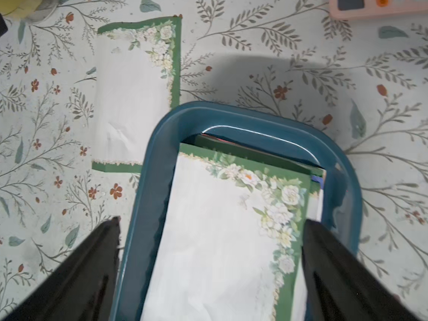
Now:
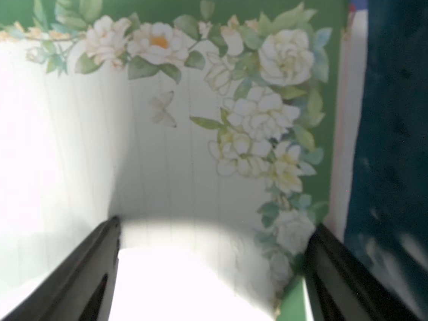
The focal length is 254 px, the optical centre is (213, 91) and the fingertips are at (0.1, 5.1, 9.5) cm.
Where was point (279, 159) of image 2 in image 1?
[283, 232]
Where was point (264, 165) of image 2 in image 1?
[277, 233]
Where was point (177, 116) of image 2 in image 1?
[248, 205]
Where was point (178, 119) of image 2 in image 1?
[248, 206]
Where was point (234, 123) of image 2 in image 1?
[269, 214]
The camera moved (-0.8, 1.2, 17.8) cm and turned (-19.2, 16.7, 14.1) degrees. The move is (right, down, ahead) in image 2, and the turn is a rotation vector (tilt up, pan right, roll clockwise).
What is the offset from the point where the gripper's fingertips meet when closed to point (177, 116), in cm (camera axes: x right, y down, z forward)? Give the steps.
In image 1: (248, 205)
Lens distortion: small, but non-square pixels can throw off triangulation
Depth by eye ≈ 7.6 cm
Right of the camera = (x - centre x) × depth / focal length = (177 - 213) × 7.6 / 254 = -1.1 cm
Down from the camera = (y - centre y) × depth / focal length = (116 - 91) × 7.6 / 254 = 0.7 cm
Offset = (right, down, depth) - fingertips = (-1.1, 0.7, 7.6) - (0.1, 5.1, 9.5) = (-1.2, -4.4, -1.9) cm
Between the fingers? no
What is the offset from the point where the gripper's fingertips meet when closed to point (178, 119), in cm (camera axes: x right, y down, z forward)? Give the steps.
In image 1: (248, 206)
Lens distortion: small, but non-square pixels can throw off triangulation
Depth by eye ≈ 7.6 cm
Right of the camera = (x - centre x) × depth / focal length = (178 - 213) × 7.6 / 254 = -1.0 cm
Down from the camera = (y - centre y) × depth / focal length = (119 - 91) × 7.6 / 254 = 0.8 cm
Offset = (right, down, depth) - fingertips = (-1.0, 0.8, 7.6) - (0.1, 5.1, 9.5) = (-1.1, -4.3, -1.9) cm
Between the fingers? no
